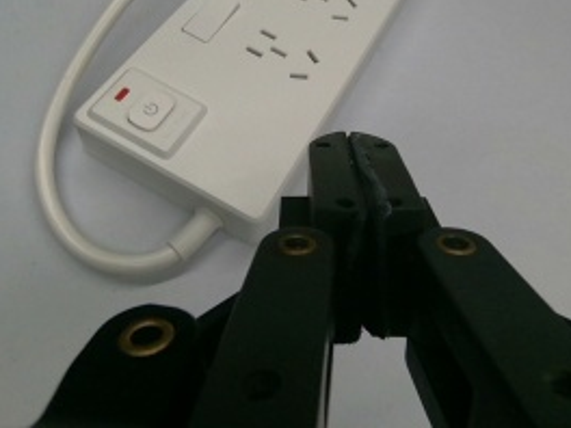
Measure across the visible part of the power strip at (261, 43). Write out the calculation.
True size ~ 8.4 cm
Opposite edges: (186, 0), (342, 90)
Size in pixels = sqrt((342 - 186)**2 + (90 - 0)**2) = 180 px
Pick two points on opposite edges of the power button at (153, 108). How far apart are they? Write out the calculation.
True size ~ 1.7 cm
Opposite edges: (135, 126), (166, 96)
Size in pixels = sqrt((166 - 135)**2 + (126 - 96)**2) = 43 px
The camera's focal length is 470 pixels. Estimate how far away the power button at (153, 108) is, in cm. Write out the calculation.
Distance = focal length * true size / size in pixels = 470 * 1.7 / 43 = 18.6 cm
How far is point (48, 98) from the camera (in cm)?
20.8
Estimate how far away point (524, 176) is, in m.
0.237
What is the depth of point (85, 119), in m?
0.180
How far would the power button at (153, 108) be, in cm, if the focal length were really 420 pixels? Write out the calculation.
Distance = focal length * true size / size in pixels = 420 * 1.7 / 43 = 16.6 cm
